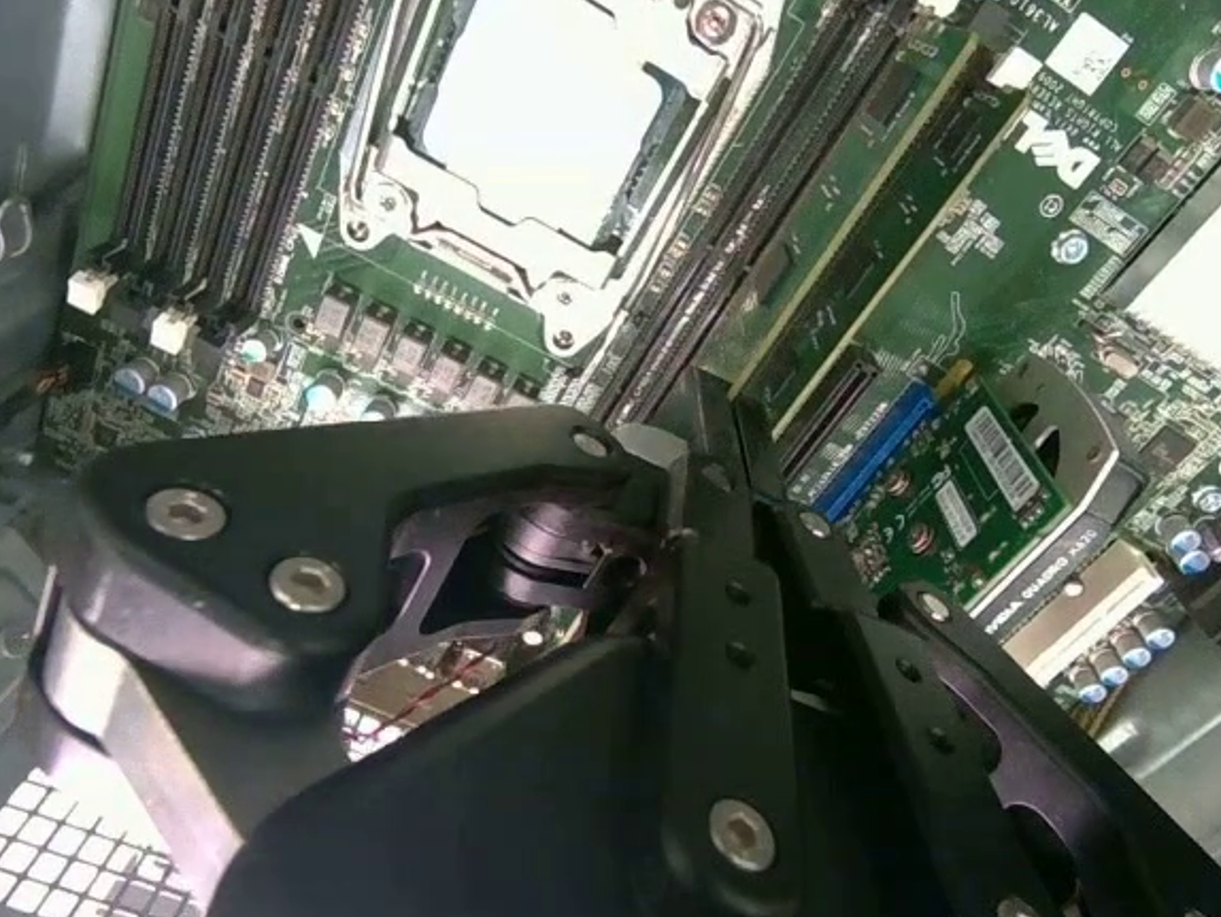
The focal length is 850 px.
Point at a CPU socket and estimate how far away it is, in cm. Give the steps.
Pixel: (560, 109)
Endpoints: (413, 21), (706, 177)
Size in the image = √((706 − 413)² + (177 − 21)²) = 332 px
Real size ≈ 7.1 cm
Depth = focal length × real size ÷ size in the image = 850 × 7.1 ÷ 332 = 18.2 cm
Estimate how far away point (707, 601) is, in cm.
9.3
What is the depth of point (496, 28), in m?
0.174
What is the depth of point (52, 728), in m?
0.078
